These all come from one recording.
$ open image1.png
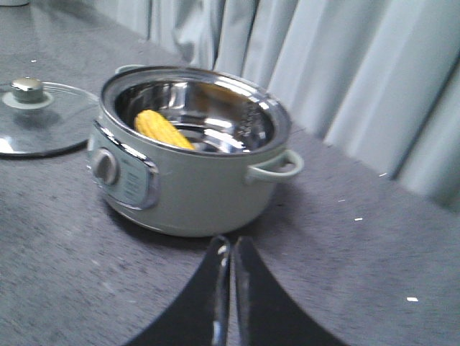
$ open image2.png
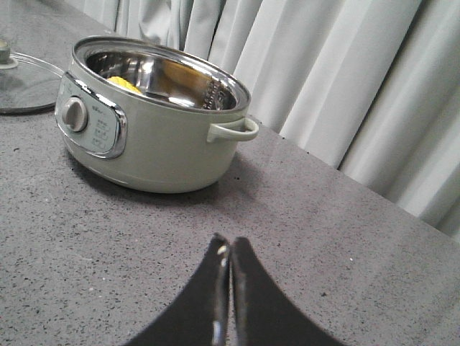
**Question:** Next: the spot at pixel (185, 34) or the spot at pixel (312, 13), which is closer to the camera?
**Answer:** The spot at pixel (312, 13).

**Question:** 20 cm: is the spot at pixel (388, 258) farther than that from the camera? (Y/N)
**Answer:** Y.

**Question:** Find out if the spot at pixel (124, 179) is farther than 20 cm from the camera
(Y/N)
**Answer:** Y.

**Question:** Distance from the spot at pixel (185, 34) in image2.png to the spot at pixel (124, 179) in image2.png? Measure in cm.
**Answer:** 63.1 cm.

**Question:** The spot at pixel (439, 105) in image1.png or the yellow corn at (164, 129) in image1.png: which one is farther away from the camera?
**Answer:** The spot at pixel (439, 105) in image1.png.

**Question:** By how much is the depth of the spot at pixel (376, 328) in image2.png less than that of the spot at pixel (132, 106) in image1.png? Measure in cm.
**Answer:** 7.0 cm.

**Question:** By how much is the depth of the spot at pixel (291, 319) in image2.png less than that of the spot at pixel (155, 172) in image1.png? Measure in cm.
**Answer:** 28.0 cm.

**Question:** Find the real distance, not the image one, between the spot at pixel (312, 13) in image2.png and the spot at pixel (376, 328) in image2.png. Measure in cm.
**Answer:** 58.5 cm.

